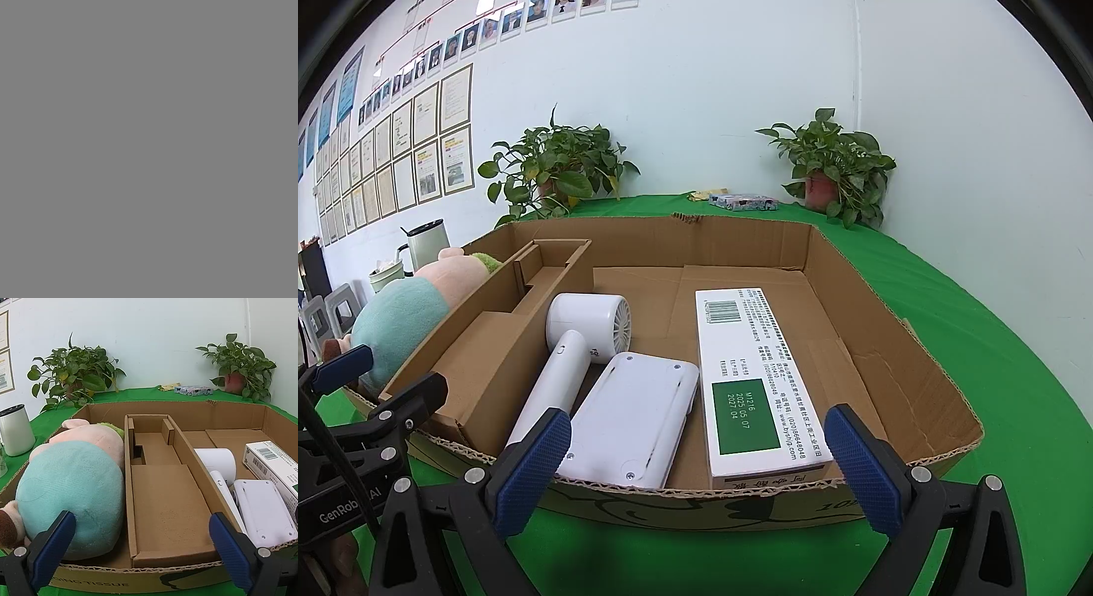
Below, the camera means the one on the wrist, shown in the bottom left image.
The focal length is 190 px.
Operator: Would you say the surface at (29, 387) lies more than 200 cm from where the camera is?
A. No B. Yes
Robot: A
Operator: Using depth, how far is the surface at (19, 461) from the shallow cardboard tray near (109, 579)?
A. 35.1 cm B. 17.2 cm
Robot: A
Operator: Judging by depth only, is the shallow cardboard tray near (109, 579) nearer to the viewer than the surface at (19, 461)?
A. No B. Yes
Robot: B
